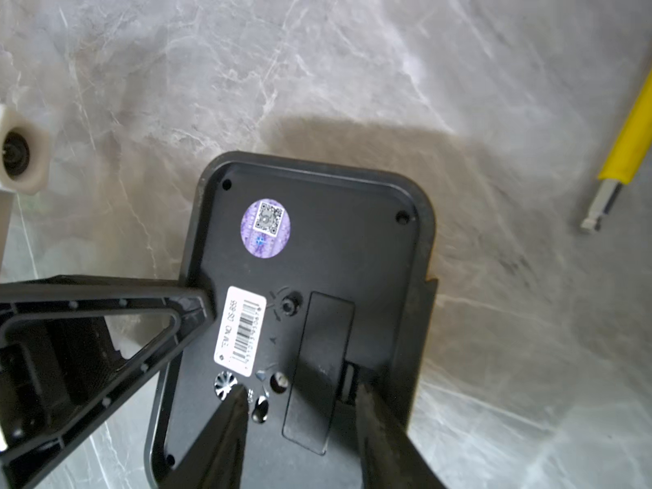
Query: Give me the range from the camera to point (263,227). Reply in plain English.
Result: Point (263,227) appears at a camera distance of 0.116 m.
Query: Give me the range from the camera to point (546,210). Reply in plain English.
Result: Point (546,210) appears at a camera distance of 0.124 m.
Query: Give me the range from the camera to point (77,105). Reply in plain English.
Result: Point (77,105) appears at a camera distance of 0.196 m.
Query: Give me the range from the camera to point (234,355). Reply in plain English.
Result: Point (234,355) appears at a camera distance of 0.116 m.
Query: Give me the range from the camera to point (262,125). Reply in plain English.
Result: Point (262,125) appears at a camera distance of 0.157 m.
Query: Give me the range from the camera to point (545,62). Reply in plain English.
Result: Point (545,62) appears at a camera distance of 0.127 m.
